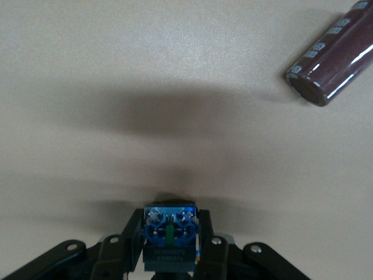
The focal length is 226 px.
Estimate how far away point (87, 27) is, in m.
0.138
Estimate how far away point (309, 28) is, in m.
0.137
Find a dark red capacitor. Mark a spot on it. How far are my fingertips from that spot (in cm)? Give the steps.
Where the fingertips would meet: at (173, 223), depth: about 16.4 cm
Dark red capacitor: at (332, 65), depth: about 11.8 cm
Forward = object depth - fingertip depth = 11.8 - 16.4 = -4.6 cm
Right of the fingertips: about 8.7 cm
Down from the fingertips: about -10.0 cm
Total distance = sqrt(forward^2 + right^2 + down^2) = sqrt((-4.6)^2 + 8.7^2 + (-10.0)^2) = 14.0 cm
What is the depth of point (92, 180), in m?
0.163
